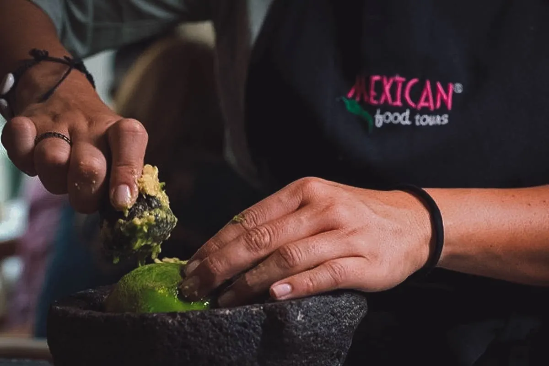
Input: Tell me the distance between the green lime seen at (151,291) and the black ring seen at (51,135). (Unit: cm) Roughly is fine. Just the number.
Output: 14
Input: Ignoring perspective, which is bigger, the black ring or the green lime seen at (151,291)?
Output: green lime
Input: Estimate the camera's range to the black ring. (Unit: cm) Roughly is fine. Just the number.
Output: 74
